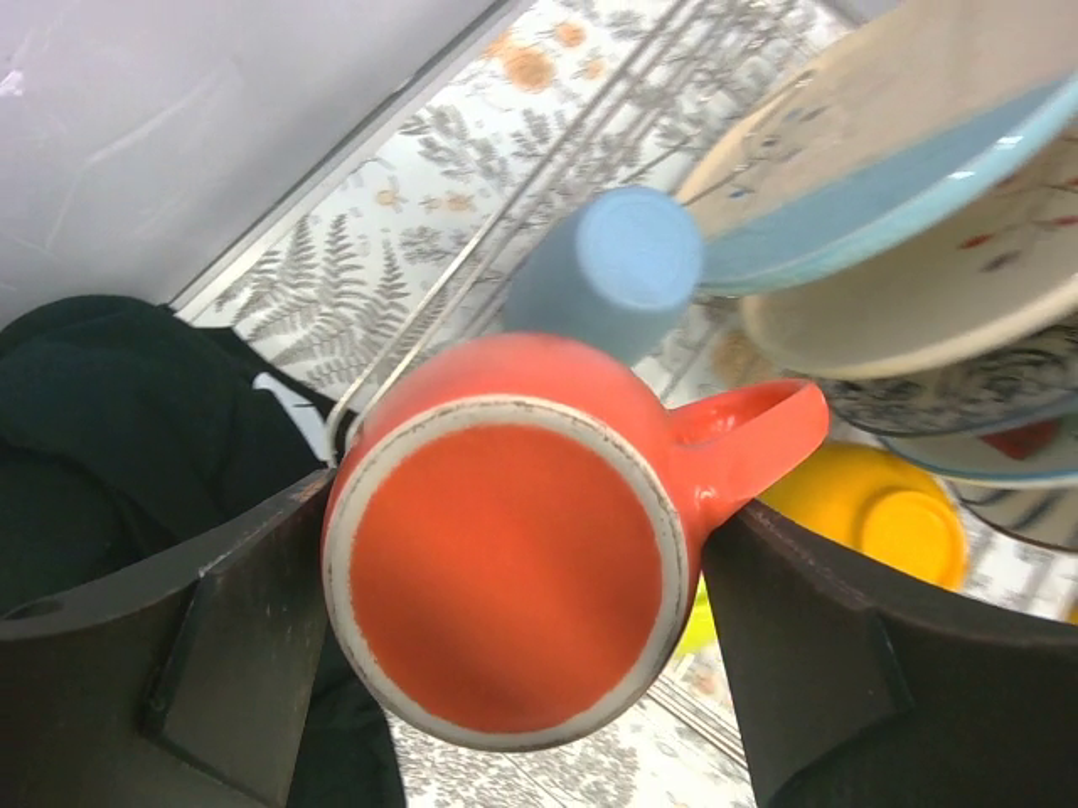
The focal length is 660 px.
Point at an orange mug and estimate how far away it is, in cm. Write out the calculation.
Location: (506, 564)
Endpoints: (387, 397), (690, 610)
Span in the image = sqrt((690 - 387)^2 + (610 - 397)^2) = 370 px
Real span ≈ 6.1 cm
Depth = focal length * real span / span in the image = 660 * 6.1 / 370 = 10.9 cm
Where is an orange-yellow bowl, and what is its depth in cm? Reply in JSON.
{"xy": [880, 514], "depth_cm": 30.1}
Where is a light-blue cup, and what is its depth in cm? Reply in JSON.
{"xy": [610, 273], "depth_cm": 24.7}
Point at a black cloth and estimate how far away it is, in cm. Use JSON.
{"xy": [118, 404], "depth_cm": 23.6}
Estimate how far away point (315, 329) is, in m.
0.361
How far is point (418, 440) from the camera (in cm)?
10.2
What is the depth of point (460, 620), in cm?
10.8
